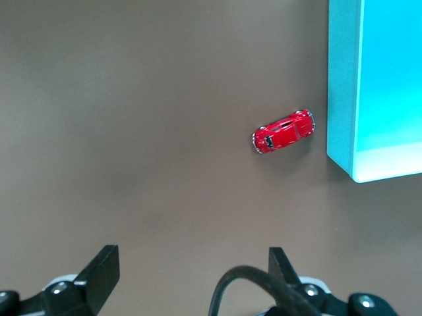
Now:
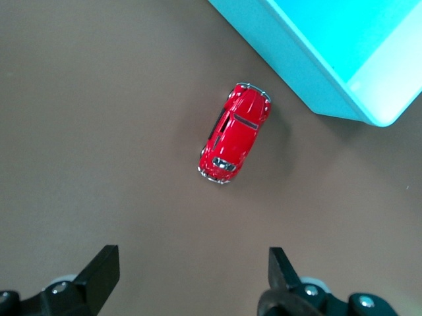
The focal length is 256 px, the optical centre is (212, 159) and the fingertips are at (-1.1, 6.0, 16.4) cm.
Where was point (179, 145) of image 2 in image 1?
[252, 115]
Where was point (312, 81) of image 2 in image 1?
[343, 137]
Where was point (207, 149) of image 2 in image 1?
[266, 129]
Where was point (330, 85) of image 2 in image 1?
[348, 146]
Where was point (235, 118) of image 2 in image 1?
[293, 125]
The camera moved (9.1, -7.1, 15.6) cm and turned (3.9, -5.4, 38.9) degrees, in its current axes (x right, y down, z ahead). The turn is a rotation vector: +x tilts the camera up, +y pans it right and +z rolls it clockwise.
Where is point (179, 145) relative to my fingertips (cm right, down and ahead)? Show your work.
Same point in image 1: (252, 115)
Lens distortion: small
Corrected for the turn = (252, 115) rotated by (-3.9, 5.4, -38.9) degrees = (244, 108)
Parallax in x = 244 - 179 = 65 px
Pixels from centre = 244 - 212 = 32 px
Depth = (focal length * move right - pixels from centre * move ahead) / parallax = (256 * 9.1 - 32 * 15.6) / 65 = (2329.6 - 499.2) / 65 = 1830.4 / 65 = 28.2 cm
Right of the camera = (x - centre x) * depth / focal length = (179 - 212) * 28.2 / 256 = -3.6 cm
Down from the camera = (y - centre y) * depth / focal length = (145 - 159) * 28.2 / 256 = -1.5 cm
Offset = (right, down, depth) - fingertips = (-3.6, -1.5, 28.2) - (-1.1, 6.0, 16.4) = (-2.5, -7.5, 11.8) cm
Is that point where the fingertips would close? no
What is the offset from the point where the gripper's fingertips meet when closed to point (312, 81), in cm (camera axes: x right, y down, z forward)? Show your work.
Same point in image 1: (343, 137)
Lens distortion: small
Corrected for the turn = (343, 137) rotated by (-3.9, 5.4, -38.9) degrees = (331, 65)
Parallax in x = 331 - 312 = 19 px
Pixels from centre = 331 - 212 = 119 px
Depth = (focal length * move right - pixels from centre * move ahead) / parallax = (256 * 9.1 - 119 * 15.6) / 19 = (2329.6 - 1856.4) / 19 = 473.2 / 19 = 24.9 cm
Right of the camera = (x - centre x) * depth / focal length = (312 - 212) * 24.9 / 256 = 9.7 cm
Down from the camera = (y - centre y) * depth / focal length = (81 - 159) * 24.9 / 256 = -7.6 cm
Offset = (right, down, depth) - fingertips = (9.7, -7.6, 24.9) - (-1.1, 6.0, 16.4) = (10.8, -13.6, 8.5) cm
Is that point where the fingertips would close? no
